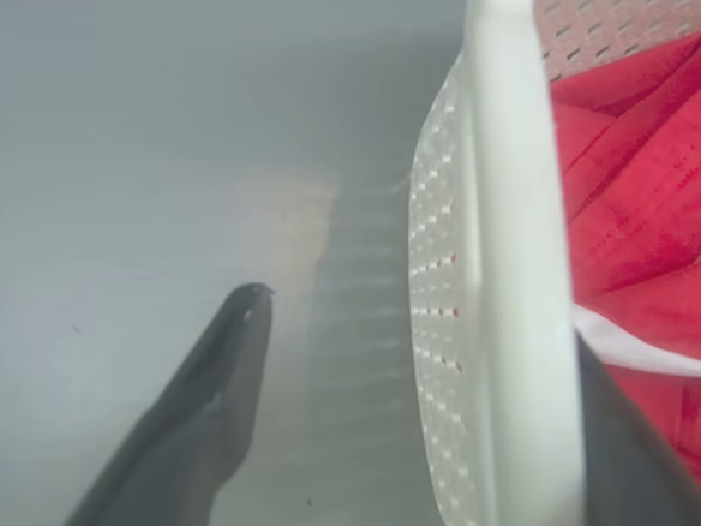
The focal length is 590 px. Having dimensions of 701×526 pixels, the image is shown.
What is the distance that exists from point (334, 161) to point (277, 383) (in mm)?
101

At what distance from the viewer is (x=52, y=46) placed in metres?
0.26

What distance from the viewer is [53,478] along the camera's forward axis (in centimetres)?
24.4

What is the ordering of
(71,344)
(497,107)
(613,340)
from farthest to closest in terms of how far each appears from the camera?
(71,344)
(613,340)
(497,107)

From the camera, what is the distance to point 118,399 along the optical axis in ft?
0.82

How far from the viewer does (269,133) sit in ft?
0.88

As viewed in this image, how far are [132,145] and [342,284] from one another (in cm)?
10.8

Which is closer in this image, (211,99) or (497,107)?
(497,107)

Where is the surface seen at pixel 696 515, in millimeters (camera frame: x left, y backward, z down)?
(-36, -58, 27)

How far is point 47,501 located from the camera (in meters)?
0.24

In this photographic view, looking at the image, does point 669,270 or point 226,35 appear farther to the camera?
point 226,35

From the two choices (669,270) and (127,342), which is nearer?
(669,270)

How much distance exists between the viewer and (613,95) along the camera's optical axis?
0.687 feet

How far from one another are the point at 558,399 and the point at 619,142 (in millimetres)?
151

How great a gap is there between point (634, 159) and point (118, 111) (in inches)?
8.20

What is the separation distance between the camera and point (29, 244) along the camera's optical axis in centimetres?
25.2

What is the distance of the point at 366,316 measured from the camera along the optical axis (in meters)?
0.26

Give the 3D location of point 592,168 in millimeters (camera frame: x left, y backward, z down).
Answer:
(-84, -197, -32)

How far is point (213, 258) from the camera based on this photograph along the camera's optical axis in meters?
0.26

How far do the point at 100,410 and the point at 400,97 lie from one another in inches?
7.37

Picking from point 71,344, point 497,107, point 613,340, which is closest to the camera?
point 497,107

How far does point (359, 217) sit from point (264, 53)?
0.283 feet

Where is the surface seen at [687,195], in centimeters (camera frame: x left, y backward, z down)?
(-11.0, -18.3, -2.2)
